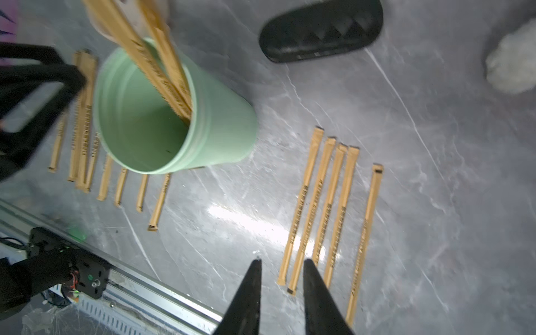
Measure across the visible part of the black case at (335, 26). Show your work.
Physical span ≈ 16.1 cm
Edges: (258, 40), (383, 18)
Span in pixels = √((383 - 258)² + (40 - 18)²) = 127 px
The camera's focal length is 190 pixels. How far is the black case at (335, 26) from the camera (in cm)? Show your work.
Distance = focal length · physical span / span in pixels = 190 · 16.1 / 127 = 24.1 cm
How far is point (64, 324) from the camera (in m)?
0.400
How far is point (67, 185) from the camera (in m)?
0.385
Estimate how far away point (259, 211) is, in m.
0.308
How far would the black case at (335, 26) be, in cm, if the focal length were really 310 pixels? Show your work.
Distance = focal length · physical span / span in pixels = 310 · 16.1 / 127 = 39.3 cm
